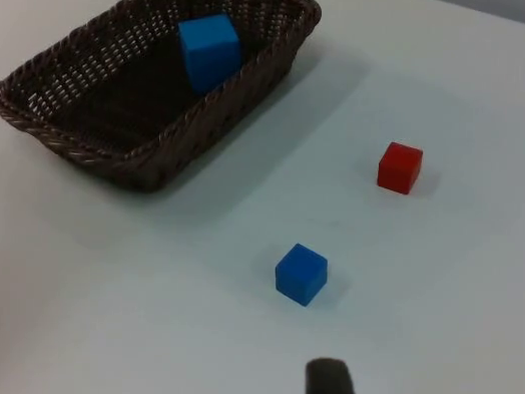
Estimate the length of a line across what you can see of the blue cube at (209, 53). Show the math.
Actual size ≈ 5.5 cm
Edges: (183, 59), (239, 48)
Apparent size = √((239 - 183)² + (59 - 48)²) = 57 px
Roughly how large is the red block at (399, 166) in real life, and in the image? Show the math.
Actual size ≈ 4.0 cm
Edges: (391, 190), (406, 146)
Apparent size = √((406 - 391)² + (190 - 146)²) = 46 px
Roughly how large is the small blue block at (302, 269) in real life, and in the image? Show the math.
Actual size ≈ 4.1 cm
Edges: (287, 296), (314, 251)
Apparent size = √((314 - 287)² + (296 - 251)²) = 52 px
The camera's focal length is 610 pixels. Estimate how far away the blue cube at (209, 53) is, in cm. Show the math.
Depth = focal length · actual size / apparent size = 610 · 5.5 / 57 = 58.9 cm
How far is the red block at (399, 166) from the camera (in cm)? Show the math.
Depth = focal length · actual size / apparent size = 610 · 4.0 / 46 = 53.0 cm
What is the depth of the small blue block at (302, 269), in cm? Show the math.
Depth = focal length · actual size / apparent size = 610 · 4.1 / 52 = 48.1 cm
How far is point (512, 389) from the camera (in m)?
0.413
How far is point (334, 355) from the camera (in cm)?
43.7
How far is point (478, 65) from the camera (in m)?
0.652
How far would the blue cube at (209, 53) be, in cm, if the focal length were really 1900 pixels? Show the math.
Depth = focal length · actual size / apparent size = 1900 · 5.5 / 57 = 183.3 cm
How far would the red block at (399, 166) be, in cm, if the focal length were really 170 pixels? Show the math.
Depth = focal length · actual size / apparent size = 170 · 4.0 / 46 = 14.8 cm
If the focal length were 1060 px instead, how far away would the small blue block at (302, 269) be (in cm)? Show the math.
Depth = focal length · actual size / apparent size = 1060 · 4.1 / 52 = 83.6 cm
